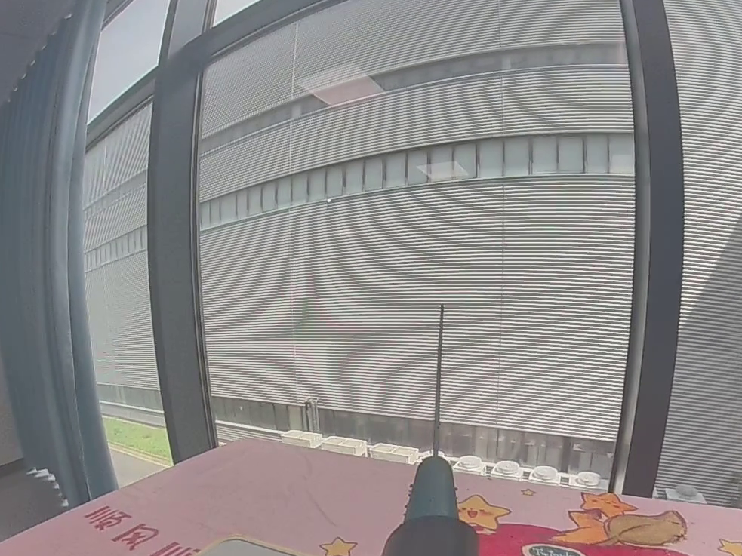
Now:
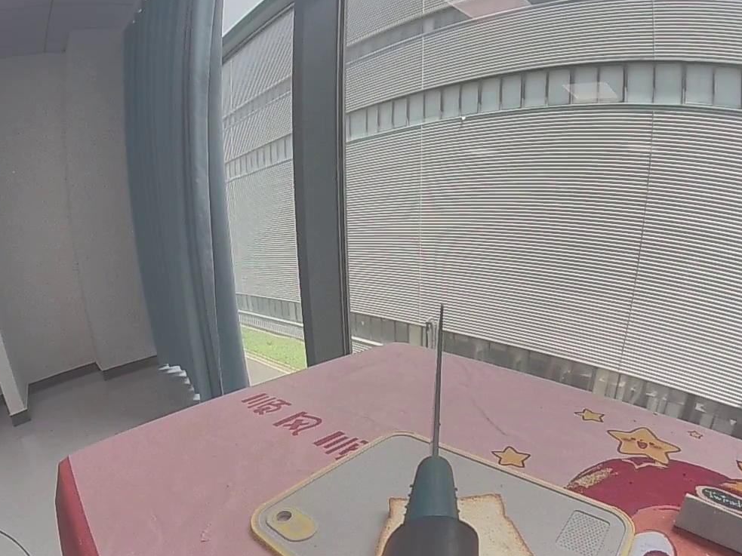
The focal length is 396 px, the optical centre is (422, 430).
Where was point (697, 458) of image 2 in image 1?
[528, 516]
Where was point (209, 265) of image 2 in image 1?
[69, 361]
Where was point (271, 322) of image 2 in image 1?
[146, 414]
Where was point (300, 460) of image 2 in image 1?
out of view
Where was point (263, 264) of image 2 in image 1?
[126, 357]
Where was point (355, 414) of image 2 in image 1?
[192, 521]
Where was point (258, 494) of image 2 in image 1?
out of view
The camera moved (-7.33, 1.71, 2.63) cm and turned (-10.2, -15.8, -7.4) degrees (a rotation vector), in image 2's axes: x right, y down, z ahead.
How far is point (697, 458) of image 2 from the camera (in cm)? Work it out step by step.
In image 1: (528, 516)
Lens distortion: too large to triangulate
Estimated depth: about 39.1 cm
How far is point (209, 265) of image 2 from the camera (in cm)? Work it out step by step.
In image 1: (69, 361)
Lens distortion: too large to triangulate
Estimated depth: about 145.8 cm
